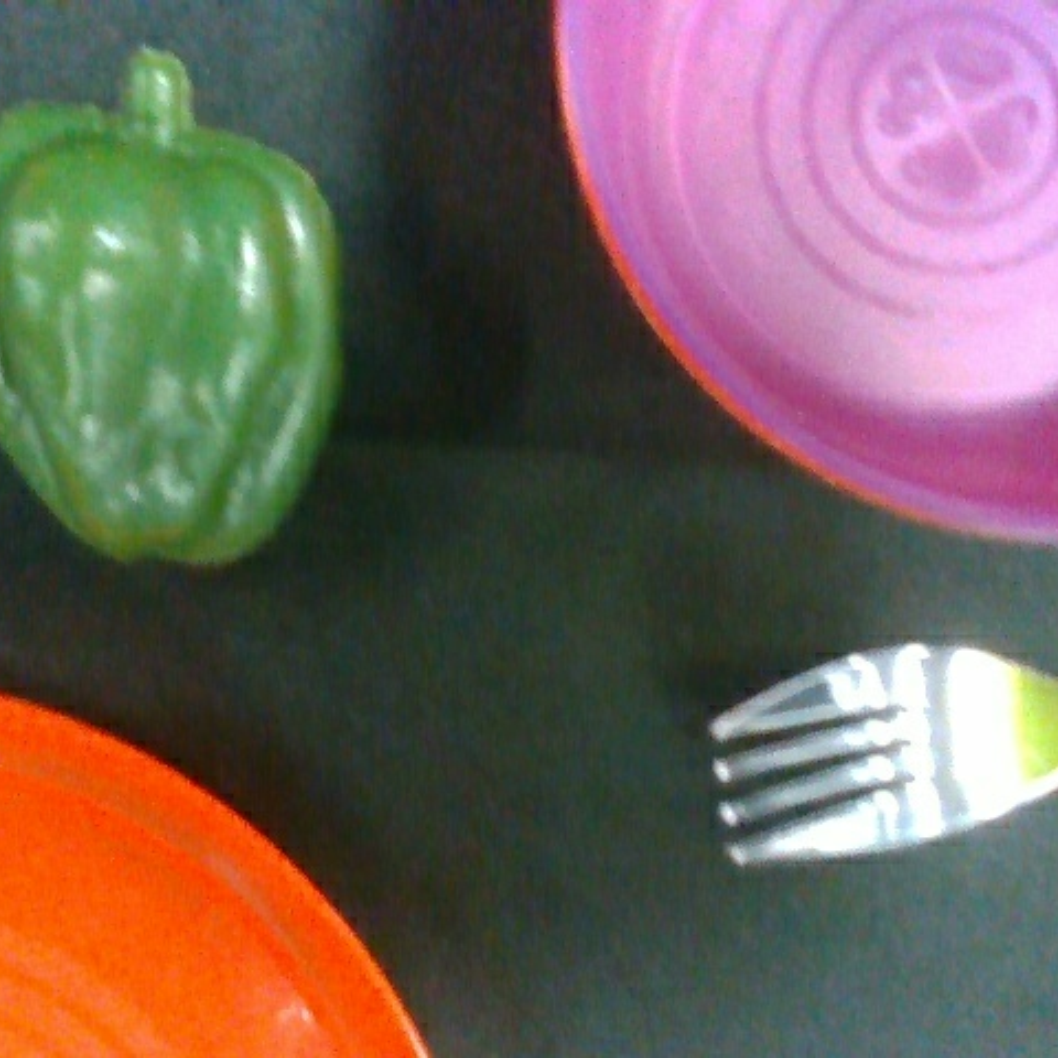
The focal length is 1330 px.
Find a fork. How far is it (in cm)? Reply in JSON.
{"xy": [904, 754], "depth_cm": 20.1}
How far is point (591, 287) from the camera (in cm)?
20.4
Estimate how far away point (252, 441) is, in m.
0.177
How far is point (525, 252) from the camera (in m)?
0.204
